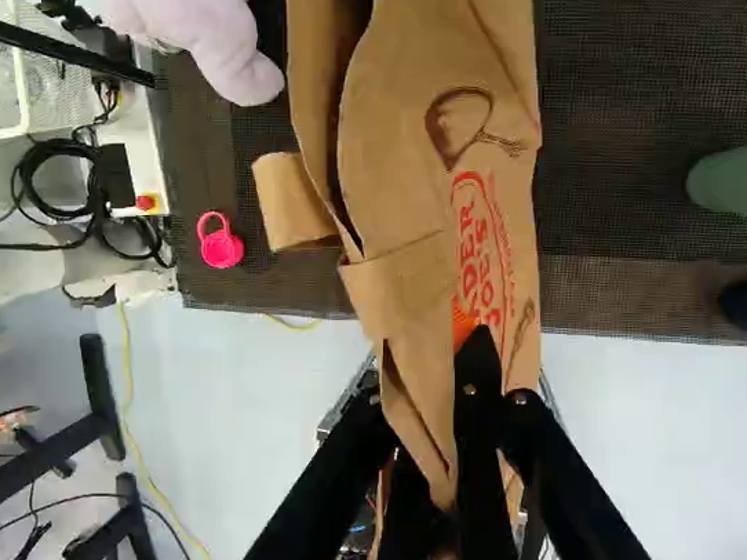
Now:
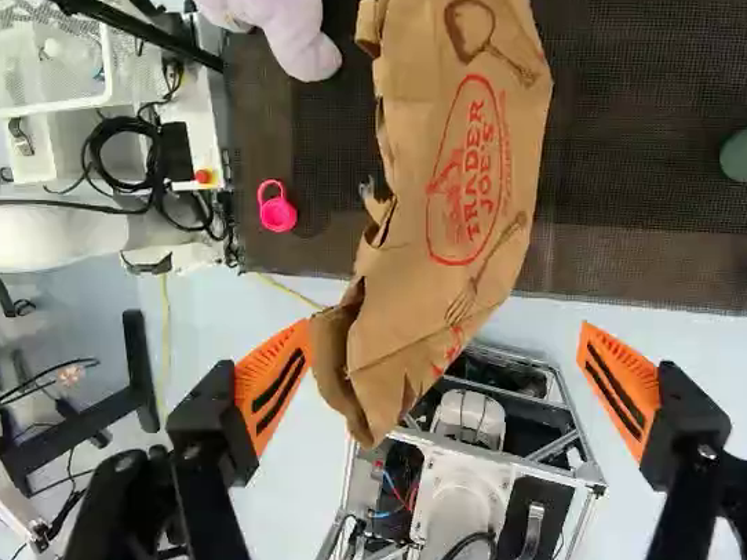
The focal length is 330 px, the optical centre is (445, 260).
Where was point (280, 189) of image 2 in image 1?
[222, 222]
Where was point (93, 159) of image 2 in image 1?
[24, 187]
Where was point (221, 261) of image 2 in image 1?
[173, 288]
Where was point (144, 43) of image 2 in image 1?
[65, 65]
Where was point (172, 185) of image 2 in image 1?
[113, 211]
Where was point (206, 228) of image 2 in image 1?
[154, 255]
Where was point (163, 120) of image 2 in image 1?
[100, 142]
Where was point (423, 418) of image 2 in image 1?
hidden
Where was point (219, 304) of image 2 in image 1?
[182, 326]
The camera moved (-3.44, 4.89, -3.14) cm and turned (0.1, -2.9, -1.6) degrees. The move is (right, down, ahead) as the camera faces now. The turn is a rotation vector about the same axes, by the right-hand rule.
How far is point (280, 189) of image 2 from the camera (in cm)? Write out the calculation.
Same point in image 1: (222, 222)
Lens distortion: small
Corrected for the turn = (222, 222) rotated by (-0.1, 2.9, 1.6) degrees = (247, 218)
Shift in x = 247 − 280 = -33 px
Pixels from centre = 247 − 445 = -198 px
Depth = (focal length × move right − pixels from centre × move ahead) ÷ shift = (330 × (-3.44) − (-198) × (-3.14)) ÷ (-33) = (-1135.2 − 621.72) ÷ (-33) = -1756.92 ÷ (-33) = 53.2 cm
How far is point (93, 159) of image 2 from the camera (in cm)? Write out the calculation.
Same point in image 1: (24, 187)
Lens distortion: too large to triangulate
Depth ≈ 65.8 cm
